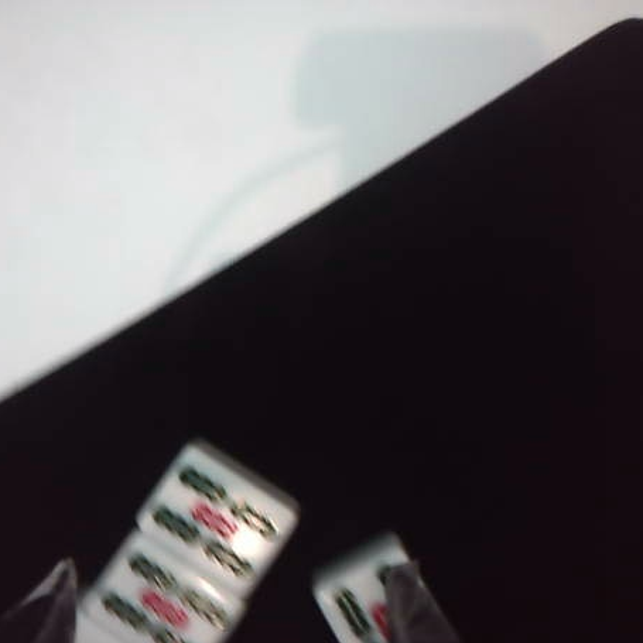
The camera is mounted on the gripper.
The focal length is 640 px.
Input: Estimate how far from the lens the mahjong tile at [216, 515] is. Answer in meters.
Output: 0.212
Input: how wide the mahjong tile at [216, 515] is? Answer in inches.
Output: 1.8
